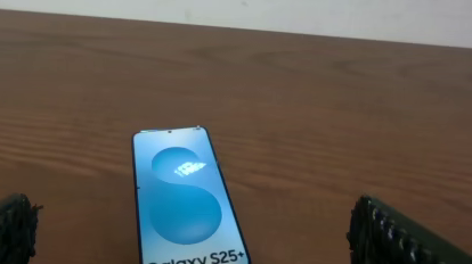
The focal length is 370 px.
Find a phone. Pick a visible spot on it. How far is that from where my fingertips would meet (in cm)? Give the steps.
Where the fingertips would meet: at (192, 215), depth ≈ 9.5 cm
Phone: at (192, 248), depth ≈ 26.0 cm
Ahead = object depth − fingertip depth = 26.0 − 9.5 = 16.5 cm
Right of the fingertips ≈ -0.2 cm
Down from the fingertips ≈ 8.2 cm
Straight-line distance = √(ahead² + right² + down²) = √(16.5² + (-0.2)² + 8.2²) = 18.4 cm
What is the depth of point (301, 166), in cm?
34.6
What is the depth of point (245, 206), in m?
0.304
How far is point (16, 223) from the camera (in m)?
0.086
